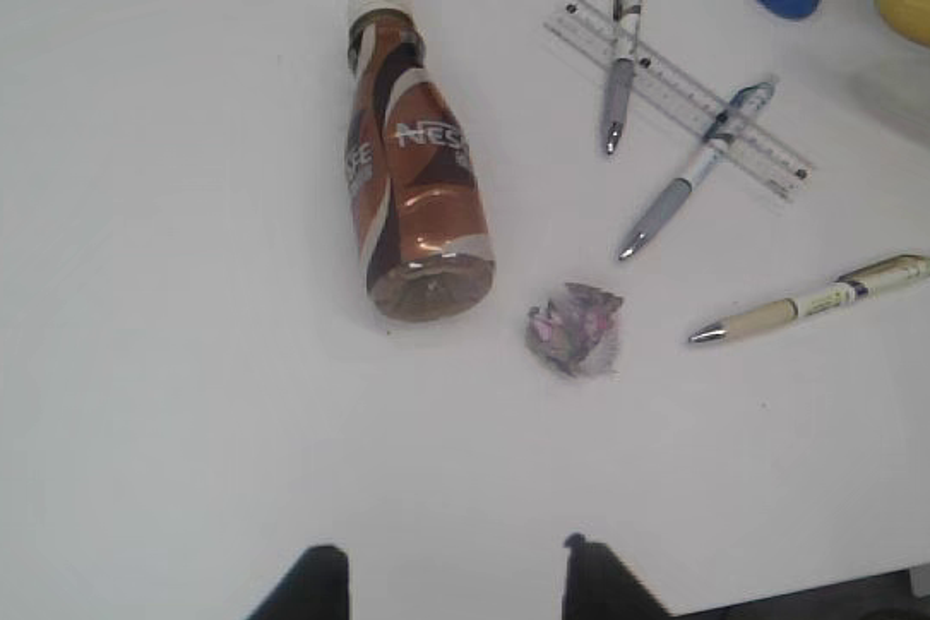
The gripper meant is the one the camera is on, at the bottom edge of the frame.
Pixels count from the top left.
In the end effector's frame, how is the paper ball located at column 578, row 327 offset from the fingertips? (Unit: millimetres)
right 56, then down 40, then forward 260
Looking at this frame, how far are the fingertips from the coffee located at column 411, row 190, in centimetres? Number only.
25
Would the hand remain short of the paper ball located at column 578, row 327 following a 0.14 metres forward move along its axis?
yes
